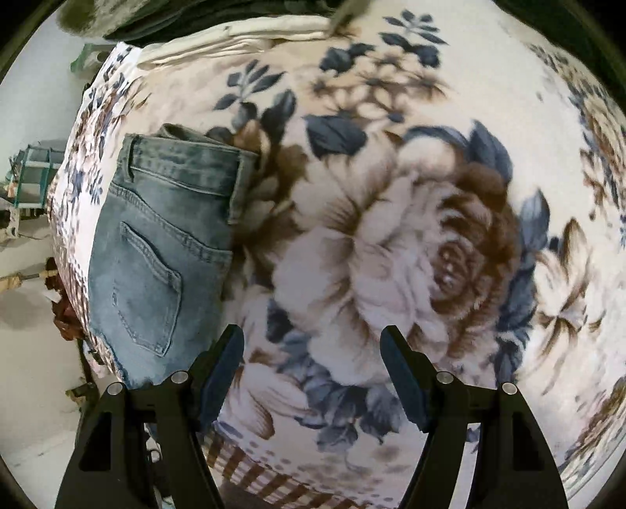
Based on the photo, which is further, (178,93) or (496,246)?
(178,93)

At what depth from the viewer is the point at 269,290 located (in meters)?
0.200

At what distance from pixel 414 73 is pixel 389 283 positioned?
0.184m

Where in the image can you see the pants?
(164, 251)

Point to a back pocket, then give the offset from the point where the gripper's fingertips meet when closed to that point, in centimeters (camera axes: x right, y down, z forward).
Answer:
(149, 286), offset (-16.5, -1.6, 7.5)

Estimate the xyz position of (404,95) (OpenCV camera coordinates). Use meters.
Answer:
(0.076, -0.140, 0.152)

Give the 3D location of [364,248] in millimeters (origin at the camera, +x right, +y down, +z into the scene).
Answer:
(39, -13, 176)

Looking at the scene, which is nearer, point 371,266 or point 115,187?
point 371,266

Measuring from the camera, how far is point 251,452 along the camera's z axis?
0.227m

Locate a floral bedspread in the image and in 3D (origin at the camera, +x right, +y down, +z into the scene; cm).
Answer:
(391, 235), at (5.8, -2.3, 17.0)

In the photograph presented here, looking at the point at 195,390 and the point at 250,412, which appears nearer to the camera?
the point at 195,390

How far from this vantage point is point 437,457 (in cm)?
3.9

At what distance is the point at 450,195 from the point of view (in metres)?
0.153

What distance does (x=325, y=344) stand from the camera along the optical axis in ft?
0.623

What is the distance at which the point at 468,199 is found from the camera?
14.9 centimetres

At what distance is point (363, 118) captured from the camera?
0.537 ft

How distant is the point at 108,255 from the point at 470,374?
1.331ft

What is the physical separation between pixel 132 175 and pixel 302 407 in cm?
30.9

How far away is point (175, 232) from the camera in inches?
7.65

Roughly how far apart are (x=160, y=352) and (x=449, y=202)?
30.2 cm

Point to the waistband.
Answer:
[184, 165]
